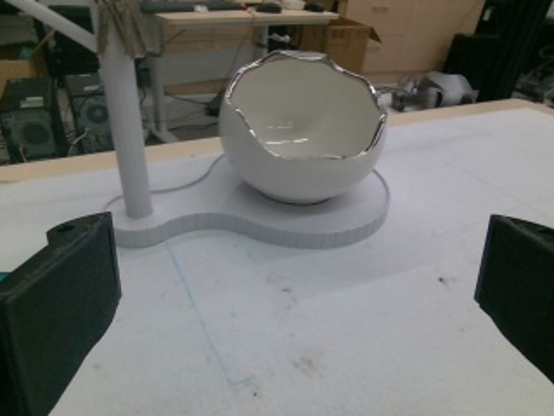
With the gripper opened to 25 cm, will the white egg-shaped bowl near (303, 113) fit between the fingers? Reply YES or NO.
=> YES
